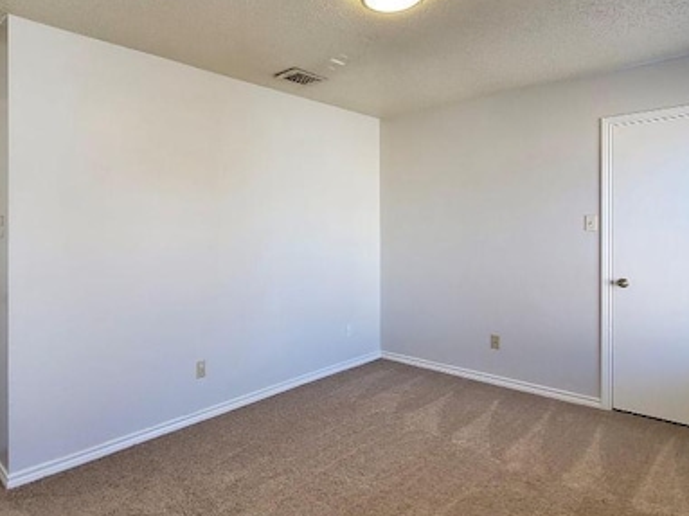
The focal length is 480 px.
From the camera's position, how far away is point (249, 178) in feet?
12.3

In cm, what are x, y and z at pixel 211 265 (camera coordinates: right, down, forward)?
(-100, 5, 350)

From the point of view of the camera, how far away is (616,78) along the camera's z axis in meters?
3.72

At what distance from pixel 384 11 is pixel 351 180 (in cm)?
236

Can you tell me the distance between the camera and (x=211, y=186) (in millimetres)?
3459

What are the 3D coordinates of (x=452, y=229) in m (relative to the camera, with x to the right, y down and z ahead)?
(0.98, -0.28, 4.61)

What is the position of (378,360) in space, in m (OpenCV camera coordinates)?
(0.32, 1.05, 5.07)

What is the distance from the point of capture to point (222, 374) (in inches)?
142

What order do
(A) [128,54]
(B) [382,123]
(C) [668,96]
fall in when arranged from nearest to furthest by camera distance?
(A) [128,54], (C) [668,96], (B) [382,123]

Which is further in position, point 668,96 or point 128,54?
point 668,96

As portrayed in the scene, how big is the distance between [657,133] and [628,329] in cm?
142

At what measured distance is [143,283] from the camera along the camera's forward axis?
10.1 feet

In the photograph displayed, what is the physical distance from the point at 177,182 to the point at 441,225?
8.29 feet

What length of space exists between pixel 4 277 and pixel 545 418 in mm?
3658

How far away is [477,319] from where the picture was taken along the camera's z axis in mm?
4495

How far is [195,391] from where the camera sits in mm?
3425

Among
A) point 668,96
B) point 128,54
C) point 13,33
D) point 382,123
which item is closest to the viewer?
point 13,33

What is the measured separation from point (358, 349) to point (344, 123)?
2.25 m

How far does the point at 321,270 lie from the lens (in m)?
4.46

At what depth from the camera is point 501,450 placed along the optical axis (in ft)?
10.2

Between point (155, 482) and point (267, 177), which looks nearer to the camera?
point (155, 482)

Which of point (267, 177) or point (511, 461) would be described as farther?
point (267, 177)

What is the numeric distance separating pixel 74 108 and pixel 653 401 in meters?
4.34
